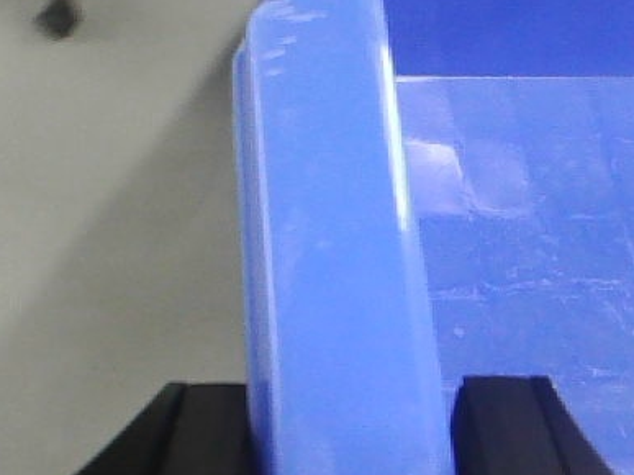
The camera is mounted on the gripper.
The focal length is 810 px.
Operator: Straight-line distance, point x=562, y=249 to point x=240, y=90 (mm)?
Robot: It's about 203 millimeters.
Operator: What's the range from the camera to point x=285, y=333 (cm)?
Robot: Depth: 10.3 centimeters.
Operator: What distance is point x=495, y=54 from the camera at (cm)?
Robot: About 30.5 centimeters from the camera.
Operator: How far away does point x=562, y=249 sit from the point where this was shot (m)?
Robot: 0.294 meters or so.
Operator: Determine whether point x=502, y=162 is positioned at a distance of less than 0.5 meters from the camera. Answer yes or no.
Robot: Yes.
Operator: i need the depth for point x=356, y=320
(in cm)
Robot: 10.5 centimeters or so.
